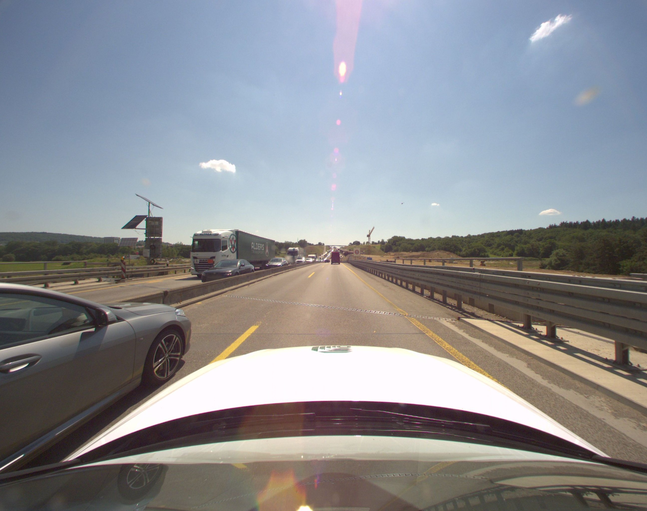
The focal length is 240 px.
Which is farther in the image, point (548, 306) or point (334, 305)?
point (334, 305)

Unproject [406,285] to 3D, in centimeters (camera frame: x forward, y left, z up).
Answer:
(1213, -396, -157)

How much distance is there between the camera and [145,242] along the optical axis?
20112 millimetres

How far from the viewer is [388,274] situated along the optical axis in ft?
53.2

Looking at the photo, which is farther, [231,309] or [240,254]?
[240,254]

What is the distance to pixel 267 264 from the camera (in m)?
31.3

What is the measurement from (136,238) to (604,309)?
91.2ft

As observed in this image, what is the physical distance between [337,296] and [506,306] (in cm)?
553

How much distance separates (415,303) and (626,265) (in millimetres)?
106359

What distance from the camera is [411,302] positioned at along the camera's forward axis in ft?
25.9

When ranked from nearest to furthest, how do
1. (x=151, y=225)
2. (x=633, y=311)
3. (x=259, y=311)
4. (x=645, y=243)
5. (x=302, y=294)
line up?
(x=633, y=311) → (x=259, y=311) → (x=302, y=294) → (x=151, y=225) → (x=645, y=243)

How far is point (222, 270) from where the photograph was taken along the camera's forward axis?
13171 mm

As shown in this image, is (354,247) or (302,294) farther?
(354,247)

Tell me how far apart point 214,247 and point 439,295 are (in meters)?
18.4

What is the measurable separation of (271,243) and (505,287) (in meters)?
30.1

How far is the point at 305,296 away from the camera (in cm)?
920

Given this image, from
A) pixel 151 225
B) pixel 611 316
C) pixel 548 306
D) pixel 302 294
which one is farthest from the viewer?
pixel 151 225

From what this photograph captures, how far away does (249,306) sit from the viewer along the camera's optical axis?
7453mm

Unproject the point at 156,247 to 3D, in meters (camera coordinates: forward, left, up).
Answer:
(20.06, 14.20, 0.57)

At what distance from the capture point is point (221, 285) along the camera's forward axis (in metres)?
10.1

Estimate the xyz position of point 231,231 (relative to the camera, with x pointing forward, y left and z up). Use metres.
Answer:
(20.33, 8.13, 1.89)

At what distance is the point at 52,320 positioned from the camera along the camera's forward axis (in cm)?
229

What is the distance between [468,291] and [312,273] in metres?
15.9
